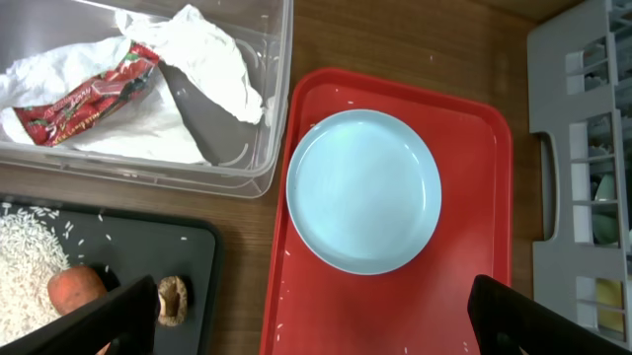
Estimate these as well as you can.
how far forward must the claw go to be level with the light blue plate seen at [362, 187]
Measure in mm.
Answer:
~261 mm.
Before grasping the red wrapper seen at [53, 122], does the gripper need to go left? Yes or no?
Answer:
Yes.
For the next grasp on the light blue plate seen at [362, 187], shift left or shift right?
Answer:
Right.
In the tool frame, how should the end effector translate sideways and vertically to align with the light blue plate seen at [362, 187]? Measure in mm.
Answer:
Right: 54 mm / down: 103 mm.
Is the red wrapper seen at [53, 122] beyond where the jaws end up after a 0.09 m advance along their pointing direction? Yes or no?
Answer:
Yes.
